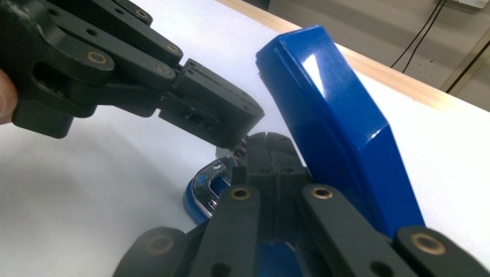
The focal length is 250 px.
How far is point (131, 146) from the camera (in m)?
0.163
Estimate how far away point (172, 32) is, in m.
0.289
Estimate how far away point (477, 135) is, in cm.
21.6
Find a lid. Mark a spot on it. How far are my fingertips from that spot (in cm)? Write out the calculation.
Where the fingertips would meet: at (264, 152), depth ~ 11.2 cm
Lid: at (336, 115), depth ~ 6.7 cm
Ahead = object depth - fingertip depth = 6.7 - 11.2 = -4.5 cm
Right of the fingertips ~ 1.6 cm
Down from the fingertips ~ -1.2 cm
Distance = sqrt(ahead**2 + right**2 + down**2) = sqrt((-4.5)**2 + 1.6**2 + (-1.2)**2) = 4.9 cm
